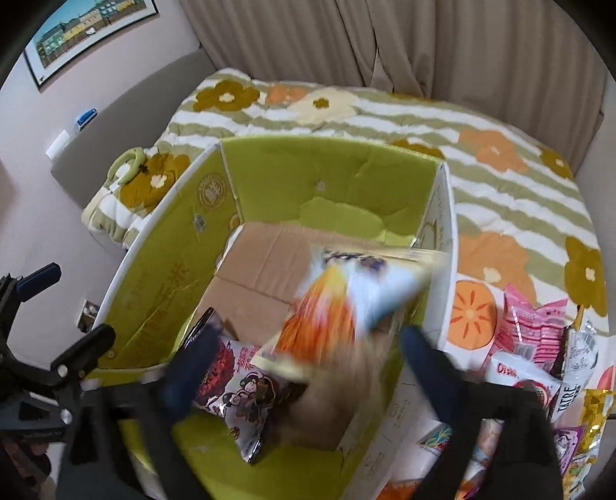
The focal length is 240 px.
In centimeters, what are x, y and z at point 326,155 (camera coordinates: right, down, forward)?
(1.8, -10.7, 22.0)

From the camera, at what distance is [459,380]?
0.06 meters

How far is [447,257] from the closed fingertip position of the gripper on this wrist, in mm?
96

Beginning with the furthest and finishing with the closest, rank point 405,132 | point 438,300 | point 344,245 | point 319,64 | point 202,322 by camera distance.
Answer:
point 319,64 > point 405,132 > point 344,245 > point 202,322 > point 438,300

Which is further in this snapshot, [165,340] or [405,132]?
[405,132]

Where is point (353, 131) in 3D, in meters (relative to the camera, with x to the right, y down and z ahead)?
(0.156, -0.453, 0.722)

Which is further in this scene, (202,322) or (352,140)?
(202,322)

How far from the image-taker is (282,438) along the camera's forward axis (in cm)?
18.6

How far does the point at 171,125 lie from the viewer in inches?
31.53

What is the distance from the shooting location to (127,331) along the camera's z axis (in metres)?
0.18

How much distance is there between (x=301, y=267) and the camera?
0.917 ft

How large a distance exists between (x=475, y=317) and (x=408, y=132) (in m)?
0.69

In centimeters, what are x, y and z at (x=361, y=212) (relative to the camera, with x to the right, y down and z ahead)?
(6.1, -5.7, 26.2)

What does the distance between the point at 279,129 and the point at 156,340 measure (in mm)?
813

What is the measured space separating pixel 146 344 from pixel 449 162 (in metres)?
0.81

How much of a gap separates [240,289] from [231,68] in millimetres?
1309

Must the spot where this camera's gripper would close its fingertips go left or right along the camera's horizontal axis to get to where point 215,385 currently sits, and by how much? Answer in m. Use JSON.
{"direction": "left", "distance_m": 0.077}

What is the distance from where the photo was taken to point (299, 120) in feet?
2.58

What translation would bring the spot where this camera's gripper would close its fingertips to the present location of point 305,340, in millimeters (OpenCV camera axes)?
(-3, 23, 41)

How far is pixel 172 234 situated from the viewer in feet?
0.72

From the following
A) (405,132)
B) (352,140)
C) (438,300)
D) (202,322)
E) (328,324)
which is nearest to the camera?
(438,300)

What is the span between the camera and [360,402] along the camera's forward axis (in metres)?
0.19

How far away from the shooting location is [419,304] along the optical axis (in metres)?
0.16

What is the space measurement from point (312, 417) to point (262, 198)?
257mm

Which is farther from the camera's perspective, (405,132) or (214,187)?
(405,132)

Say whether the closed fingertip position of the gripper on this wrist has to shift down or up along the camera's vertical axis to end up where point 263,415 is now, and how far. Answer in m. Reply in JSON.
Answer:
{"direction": "down", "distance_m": 0.089}

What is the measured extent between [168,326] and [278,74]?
1.43m
